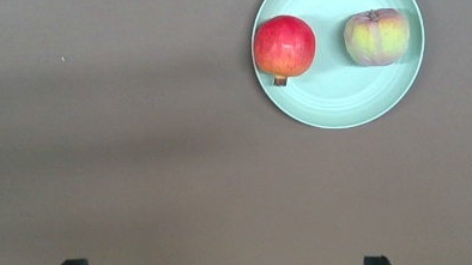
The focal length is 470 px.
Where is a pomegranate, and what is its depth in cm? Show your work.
Position in the image: (284, 46)
Opposite edges: (256, 64), (312, 30)
Apparent size = sqrt((312 - 256)^2 + (64 - 30)^2) = 66 px
Actual size: about 7.9 cm
Depth = focal length * actual size / apparent size = 470 * 7.9 / 66 = 56.3 cm
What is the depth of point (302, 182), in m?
0.677
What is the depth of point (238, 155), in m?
0.668
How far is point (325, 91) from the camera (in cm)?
63.8
